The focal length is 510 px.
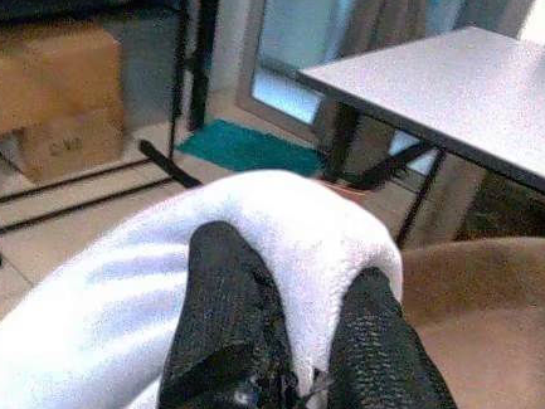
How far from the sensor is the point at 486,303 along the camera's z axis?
0.396m

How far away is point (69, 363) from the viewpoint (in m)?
0.097

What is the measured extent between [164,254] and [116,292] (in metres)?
0.013

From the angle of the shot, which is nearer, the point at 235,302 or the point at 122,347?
the point at 235,302

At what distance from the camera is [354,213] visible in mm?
88

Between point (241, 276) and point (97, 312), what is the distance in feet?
0.153

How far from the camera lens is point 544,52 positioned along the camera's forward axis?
0.982 metres

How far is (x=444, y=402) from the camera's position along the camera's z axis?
0.065 m

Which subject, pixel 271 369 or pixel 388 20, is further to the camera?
pixel 388 20

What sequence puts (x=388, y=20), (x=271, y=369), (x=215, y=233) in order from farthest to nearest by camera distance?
(x=388, y=20) → (x=215, y=233) → (x=271, y=369)

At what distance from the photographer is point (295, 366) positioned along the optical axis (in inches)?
2.59

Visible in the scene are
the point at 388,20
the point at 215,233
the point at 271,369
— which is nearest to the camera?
the point at 271,369

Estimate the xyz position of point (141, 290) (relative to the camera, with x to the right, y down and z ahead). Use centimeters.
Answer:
(-2.6, 1.7, 10.1)

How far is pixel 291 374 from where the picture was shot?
6.4 centimetres

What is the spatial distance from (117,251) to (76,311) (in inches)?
0.64

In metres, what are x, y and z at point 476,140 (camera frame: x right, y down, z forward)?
(0.227, -0.072, 0.581)

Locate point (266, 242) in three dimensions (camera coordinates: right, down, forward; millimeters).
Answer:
(-1, 6, 81)

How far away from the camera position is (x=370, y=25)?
1.455 metres

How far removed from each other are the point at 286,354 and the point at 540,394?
0.379 metres

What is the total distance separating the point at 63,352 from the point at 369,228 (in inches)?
2.54

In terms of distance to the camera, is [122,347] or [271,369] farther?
[122,347]

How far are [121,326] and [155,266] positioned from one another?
1.4 cm

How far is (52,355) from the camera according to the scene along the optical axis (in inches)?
3.89
